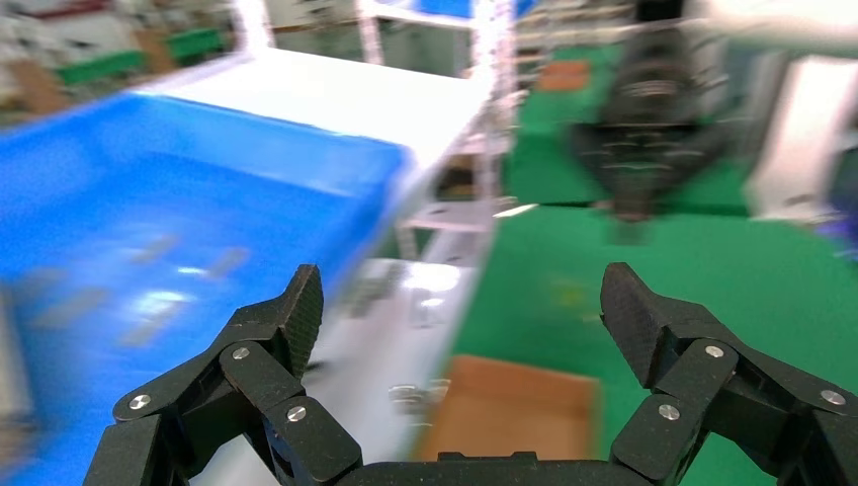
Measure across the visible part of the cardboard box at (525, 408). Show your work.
Actual size: about 19.8 cm
Edge pixels: (437, 408), (599, 408)
Apparent size = 599 - 437 = 162 px
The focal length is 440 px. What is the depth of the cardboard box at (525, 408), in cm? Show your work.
Distance = focal length * actual size / apparent size = 440 * 19.8 / 162 = 53.8 cm
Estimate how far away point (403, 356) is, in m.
0.807
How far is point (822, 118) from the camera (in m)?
1.574
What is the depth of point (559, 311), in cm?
69.8
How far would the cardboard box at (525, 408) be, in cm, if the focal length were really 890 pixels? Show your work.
Distance = focal length * actual size / apparent size = 890 * 19.8 / 162 = 108.8 cm
